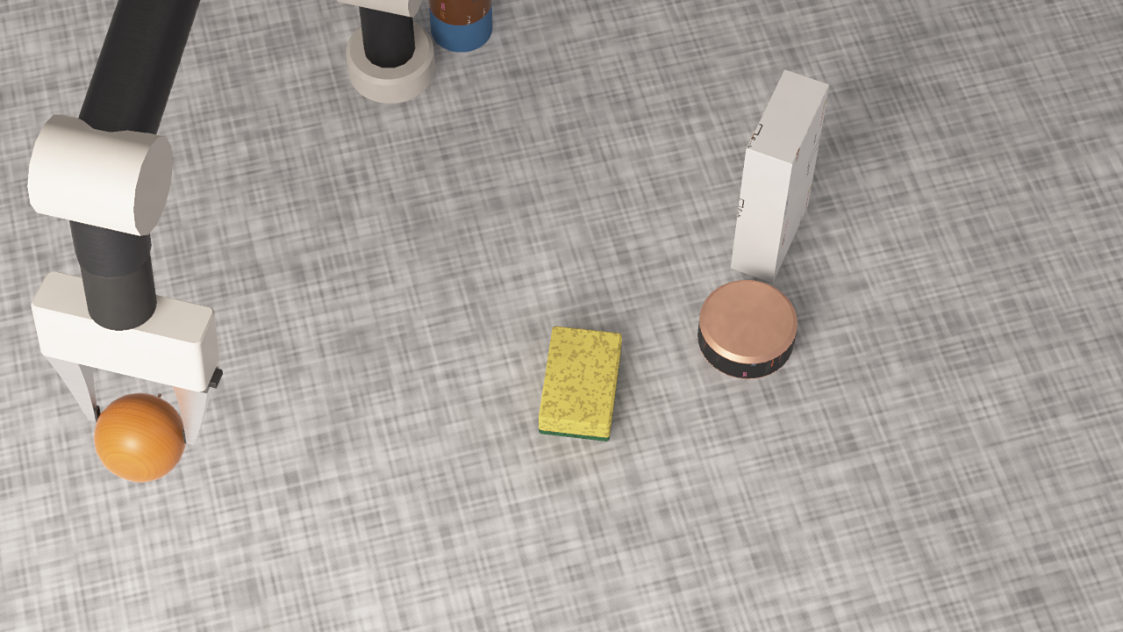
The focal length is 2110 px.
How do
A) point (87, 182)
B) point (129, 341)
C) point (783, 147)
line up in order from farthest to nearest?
point (783, 147) > point (129, 341) > point (87, 182)

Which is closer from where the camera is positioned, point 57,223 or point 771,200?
point 771,200

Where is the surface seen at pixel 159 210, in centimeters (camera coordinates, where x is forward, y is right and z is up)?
(131.6, -25.1, 6.6)

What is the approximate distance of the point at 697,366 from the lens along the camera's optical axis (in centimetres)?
183.9

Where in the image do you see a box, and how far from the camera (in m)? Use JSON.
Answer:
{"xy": [778, 175], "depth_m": 1.750}

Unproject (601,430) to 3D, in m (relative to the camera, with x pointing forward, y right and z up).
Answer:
(1.783, 0.034, -0.097)

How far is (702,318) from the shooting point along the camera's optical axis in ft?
5.99

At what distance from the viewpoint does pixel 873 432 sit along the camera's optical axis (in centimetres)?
180.5

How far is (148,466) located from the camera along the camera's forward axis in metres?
1.48

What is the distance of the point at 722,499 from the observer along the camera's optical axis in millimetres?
1771

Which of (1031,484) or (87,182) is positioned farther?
(1031,484)

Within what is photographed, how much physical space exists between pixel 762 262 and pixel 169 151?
0.70m

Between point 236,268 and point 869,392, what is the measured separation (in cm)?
57.3

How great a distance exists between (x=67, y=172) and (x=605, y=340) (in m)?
0.65

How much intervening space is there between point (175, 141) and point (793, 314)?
0.60 meters

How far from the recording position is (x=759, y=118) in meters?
1.98

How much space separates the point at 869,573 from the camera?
173.5 centimetres

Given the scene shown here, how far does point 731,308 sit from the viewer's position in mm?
1829
